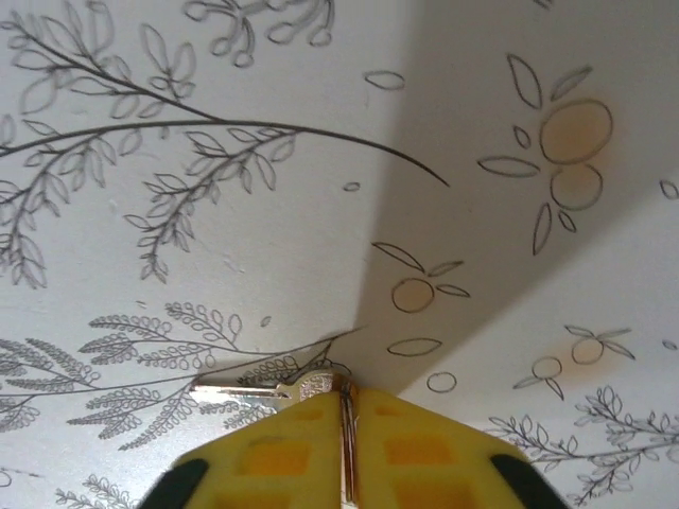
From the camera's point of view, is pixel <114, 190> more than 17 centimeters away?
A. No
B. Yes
A.
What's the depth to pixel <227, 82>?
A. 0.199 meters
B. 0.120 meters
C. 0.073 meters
C.
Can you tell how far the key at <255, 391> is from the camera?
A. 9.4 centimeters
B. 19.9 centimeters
A.
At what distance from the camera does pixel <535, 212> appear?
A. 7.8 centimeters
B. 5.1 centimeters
A.
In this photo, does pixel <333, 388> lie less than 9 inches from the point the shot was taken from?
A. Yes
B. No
A.
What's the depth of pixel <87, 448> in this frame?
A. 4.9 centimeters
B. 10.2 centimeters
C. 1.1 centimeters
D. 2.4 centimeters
B.
